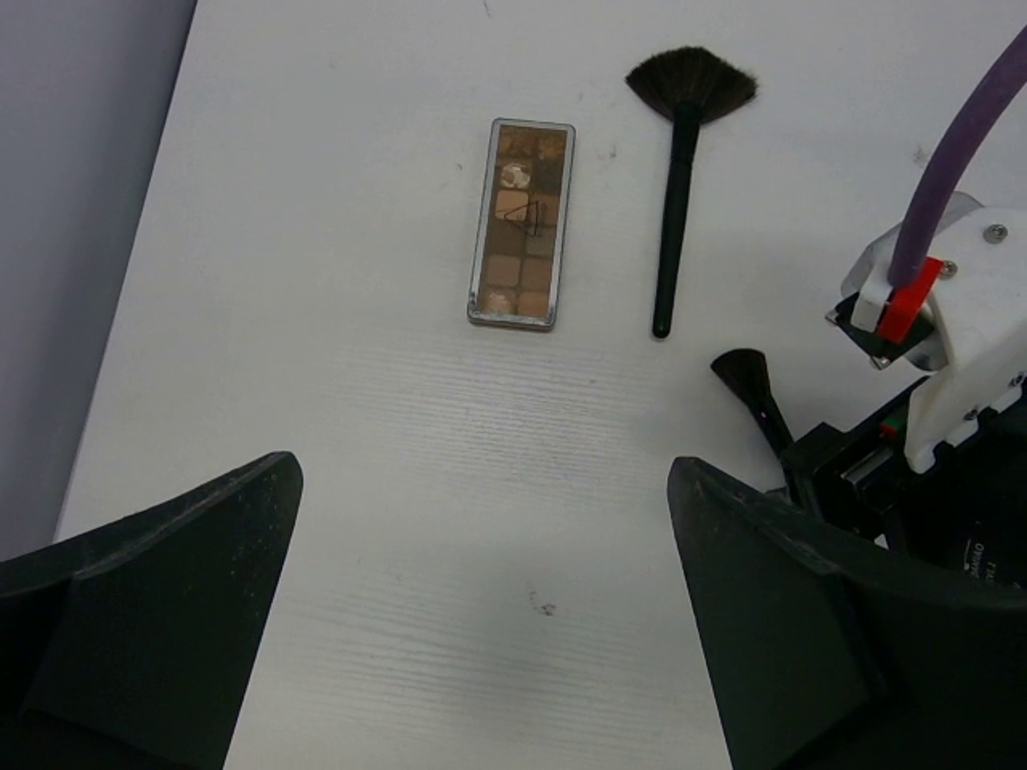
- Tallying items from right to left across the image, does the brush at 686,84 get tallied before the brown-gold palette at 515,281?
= yes
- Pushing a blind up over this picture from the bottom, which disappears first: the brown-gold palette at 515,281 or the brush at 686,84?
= the brown-gold palette
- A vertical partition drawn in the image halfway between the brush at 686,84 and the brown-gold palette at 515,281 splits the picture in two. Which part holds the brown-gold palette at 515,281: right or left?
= left
